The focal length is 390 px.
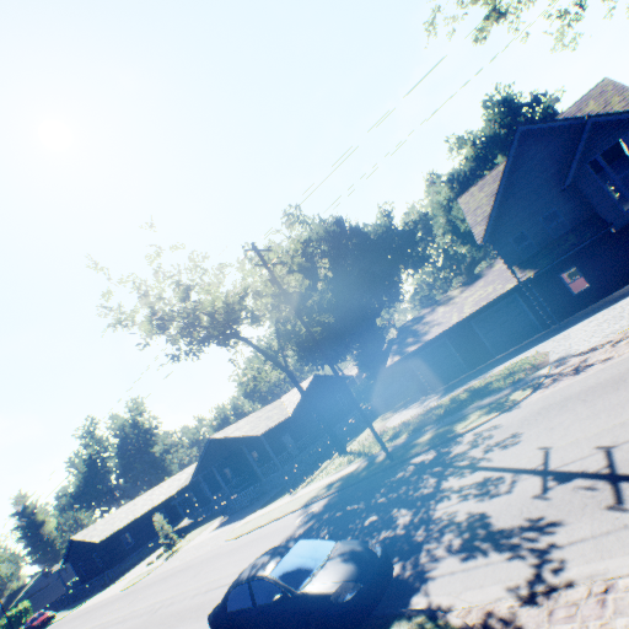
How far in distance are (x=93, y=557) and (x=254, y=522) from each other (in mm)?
36281

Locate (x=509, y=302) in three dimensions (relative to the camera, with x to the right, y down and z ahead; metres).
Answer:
(12.84, -0.69, 25.45)

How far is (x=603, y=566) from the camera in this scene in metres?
5.01

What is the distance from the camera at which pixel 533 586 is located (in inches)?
215

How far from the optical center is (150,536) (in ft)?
159

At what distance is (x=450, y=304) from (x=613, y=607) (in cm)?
2672

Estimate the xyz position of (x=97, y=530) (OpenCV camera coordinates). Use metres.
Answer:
(-26.17, 26.25, 47.14)

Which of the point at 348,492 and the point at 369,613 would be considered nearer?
the point at 369,613

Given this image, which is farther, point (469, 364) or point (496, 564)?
point (469, 364)

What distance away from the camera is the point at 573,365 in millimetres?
14041

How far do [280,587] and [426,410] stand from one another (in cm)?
1726

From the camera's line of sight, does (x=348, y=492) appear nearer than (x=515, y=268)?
Yes

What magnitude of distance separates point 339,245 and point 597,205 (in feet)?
118

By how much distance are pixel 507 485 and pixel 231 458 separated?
37.6 meters

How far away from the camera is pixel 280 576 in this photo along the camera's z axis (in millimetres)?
8022

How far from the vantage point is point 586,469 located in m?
7.42

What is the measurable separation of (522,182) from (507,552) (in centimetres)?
2339

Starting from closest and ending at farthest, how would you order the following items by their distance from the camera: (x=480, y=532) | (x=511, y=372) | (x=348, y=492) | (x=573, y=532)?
(x=573, y=532) → (x=480, y=532) → (x=348, y=492) → (x=511, y=372)

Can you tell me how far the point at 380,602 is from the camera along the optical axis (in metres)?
7.56

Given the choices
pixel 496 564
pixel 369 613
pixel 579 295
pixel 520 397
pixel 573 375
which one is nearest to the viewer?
pixel 496 564

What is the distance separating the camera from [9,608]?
66.8 m

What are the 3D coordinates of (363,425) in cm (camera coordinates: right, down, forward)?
(431, 990, 3392)

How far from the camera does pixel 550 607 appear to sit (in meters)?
4.91
